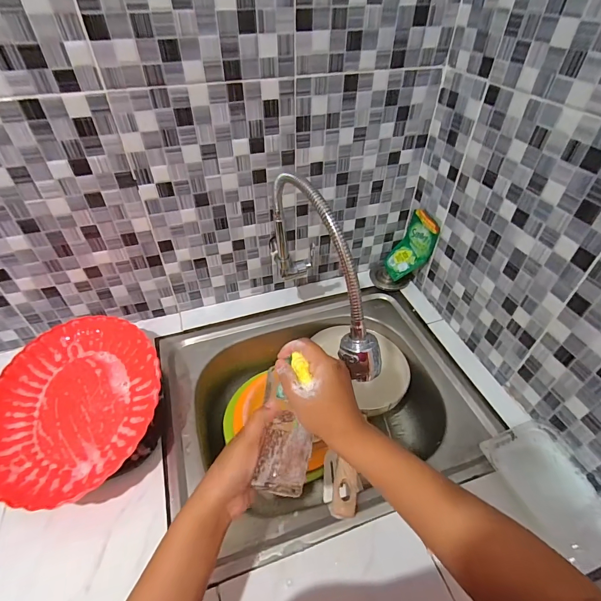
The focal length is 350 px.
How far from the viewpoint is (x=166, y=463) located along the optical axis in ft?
1.628

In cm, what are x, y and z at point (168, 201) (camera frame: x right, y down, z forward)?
(-20.8, -15.6, 55.1)

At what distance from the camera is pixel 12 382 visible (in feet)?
1.683

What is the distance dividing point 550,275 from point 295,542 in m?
0.473

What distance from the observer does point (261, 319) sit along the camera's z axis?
70.8 cm

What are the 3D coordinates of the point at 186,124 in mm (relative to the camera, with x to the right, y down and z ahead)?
(-160, -246, 487)

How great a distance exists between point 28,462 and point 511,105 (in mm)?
784

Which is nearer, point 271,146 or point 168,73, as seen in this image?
point 168,73

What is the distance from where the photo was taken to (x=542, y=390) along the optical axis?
0.508 m

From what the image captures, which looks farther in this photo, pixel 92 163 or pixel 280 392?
pixel 92 163

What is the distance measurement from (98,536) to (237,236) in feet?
1.556

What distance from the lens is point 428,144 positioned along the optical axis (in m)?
0.620

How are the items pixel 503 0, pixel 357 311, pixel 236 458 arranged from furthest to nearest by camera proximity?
1. pixel 503 0
2. pixel 357 311
3. pixel 236 458

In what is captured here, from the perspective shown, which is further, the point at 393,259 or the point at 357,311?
the point at 393,259

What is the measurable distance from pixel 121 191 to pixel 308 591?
22.82 inches

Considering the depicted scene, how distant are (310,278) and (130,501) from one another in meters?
0.499

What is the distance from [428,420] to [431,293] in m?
0.255

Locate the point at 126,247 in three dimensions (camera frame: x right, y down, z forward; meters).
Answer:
(-0.289, -0.087, 0.576)

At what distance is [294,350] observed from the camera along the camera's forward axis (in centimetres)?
38.9

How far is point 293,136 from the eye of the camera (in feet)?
1.794

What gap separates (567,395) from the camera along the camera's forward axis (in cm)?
47.3

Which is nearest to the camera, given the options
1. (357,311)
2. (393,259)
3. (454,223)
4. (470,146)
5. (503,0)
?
(357,311)

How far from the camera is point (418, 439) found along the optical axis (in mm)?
609
